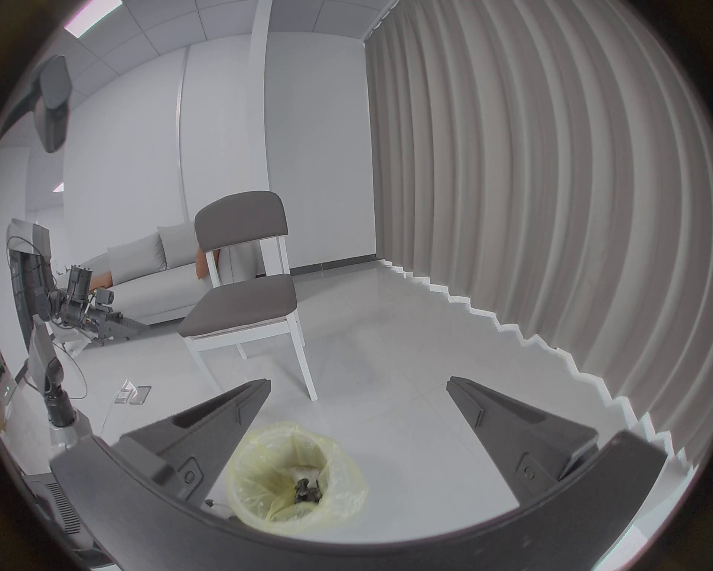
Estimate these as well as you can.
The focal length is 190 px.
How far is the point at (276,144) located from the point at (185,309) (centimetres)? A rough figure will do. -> Just about 174 centimetres.
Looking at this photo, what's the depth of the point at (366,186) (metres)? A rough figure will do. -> It's 2.06 metres away.
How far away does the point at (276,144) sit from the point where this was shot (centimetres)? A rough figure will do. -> Looks like 159 centimetres.
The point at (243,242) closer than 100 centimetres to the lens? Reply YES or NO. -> YES
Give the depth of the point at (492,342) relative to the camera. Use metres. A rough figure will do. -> The depth is 0.89 metres.
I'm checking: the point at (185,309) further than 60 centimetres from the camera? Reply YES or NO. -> YES
